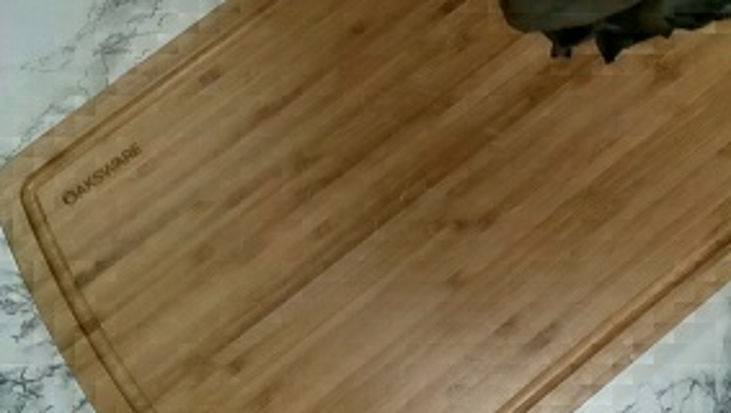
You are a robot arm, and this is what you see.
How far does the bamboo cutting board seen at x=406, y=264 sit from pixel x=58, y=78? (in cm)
Roughly 23.6 centimetres in a straight line.
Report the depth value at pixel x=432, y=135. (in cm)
I'd estimate 43.1 centimetres.
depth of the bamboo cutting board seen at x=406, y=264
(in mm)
The camera is 420 millimetres from the bamboo cutting board seen at x=406, y=264.
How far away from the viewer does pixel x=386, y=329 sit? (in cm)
41.5 centimetres from the camera.
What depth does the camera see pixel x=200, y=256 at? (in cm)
Maybe 43.8 centimetres.
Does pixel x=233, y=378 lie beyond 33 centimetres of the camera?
Yes
